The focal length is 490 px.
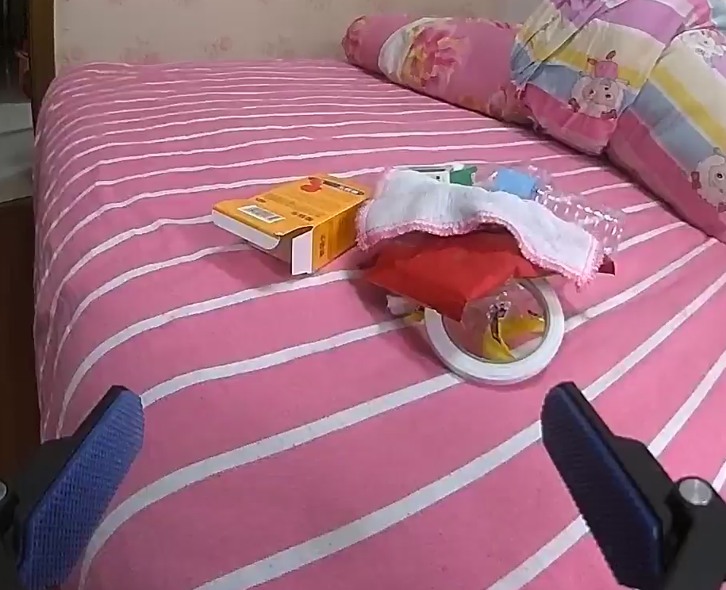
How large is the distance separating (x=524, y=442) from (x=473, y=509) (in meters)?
0.064

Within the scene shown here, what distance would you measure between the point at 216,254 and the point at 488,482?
28.5cm

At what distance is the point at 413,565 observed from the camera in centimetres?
21.5

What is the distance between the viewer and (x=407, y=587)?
205 millimetres

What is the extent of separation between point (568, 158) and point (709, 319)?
49.4 cm

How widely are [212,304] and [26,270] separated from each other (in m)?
1.228

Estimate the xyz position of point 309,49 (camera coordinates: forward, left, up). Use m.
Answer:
(1.715, 0.201, 0.946)

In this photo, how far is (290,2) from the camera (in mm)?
1556

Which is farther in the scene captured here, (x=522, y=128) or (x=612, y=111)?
(x=522, y=128)

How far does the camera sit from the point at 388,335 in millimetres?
357

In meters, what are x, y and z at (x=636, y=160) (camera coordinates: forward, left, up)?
(0.755, -0.495, 0.230)

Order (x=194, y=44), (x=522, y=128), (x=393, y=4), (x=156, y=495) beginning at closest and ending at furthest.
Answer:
(x=156, y=495)
(x=522, y=128)
(x=194, y=44)
(x=393, y=4)

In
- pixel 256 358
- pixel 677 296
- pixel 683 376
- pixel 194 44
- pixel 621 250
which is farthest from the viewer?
pixel 194 44

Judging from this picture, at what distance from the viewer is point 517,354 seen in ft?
1.106

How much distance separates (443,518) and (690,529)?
0.195 metres

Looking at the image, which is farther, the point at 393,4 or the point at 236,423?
the point at 393,4

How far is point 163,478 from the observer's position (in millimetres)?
235

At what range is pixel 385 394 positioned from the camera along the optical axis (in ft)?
1.007

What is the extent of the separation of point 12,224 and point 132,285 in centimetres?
145.6

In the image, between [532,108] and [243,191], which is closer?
[243,191]

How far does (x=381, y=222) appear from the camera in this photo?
375 mm

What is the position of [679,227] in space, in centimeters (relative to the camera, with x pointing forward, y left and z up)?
(66.4, -51.2, 9.7)

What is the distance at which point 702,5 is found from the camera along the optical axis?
62.1 centimetres
